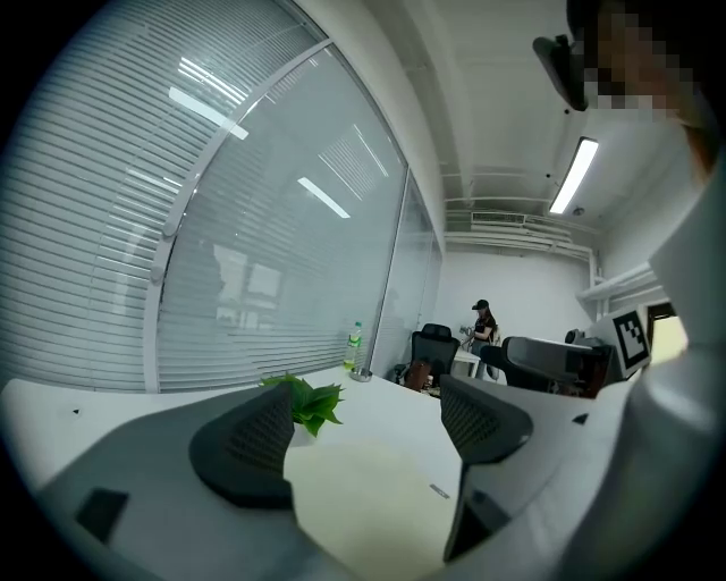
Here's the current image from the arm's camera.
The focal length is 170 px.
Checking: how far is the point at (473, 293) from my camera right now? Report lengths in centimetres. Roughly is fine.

approx. 277 cm

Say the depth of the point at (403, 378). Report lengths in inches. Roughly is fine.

approx. 57 in

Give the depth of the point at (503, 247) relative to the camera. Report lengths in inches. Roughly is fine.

approx. 107 in

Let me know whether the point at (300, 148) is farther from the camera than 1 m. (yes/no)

no

